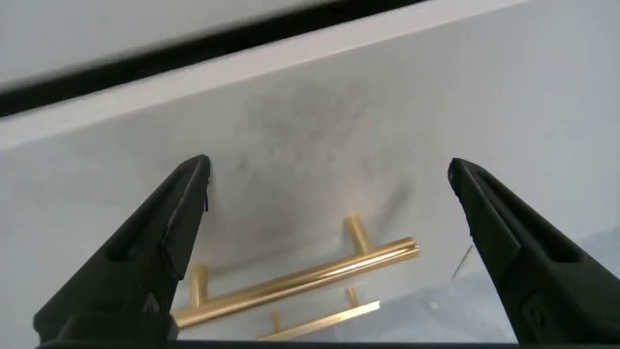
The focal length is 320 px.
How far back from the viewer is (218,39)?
0.153 m

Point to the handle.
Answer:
(300, 281)

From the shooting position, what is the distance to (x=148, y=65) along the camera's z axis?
0.497ft

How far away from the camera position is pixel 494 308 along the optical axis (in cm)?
53.7

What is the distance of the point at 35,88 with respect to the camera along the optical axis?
14.7cm

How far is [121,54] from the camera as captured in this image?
0.479ft

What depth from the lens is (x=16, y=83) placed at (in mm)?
143

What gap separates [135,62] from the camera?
14.9 centimetres
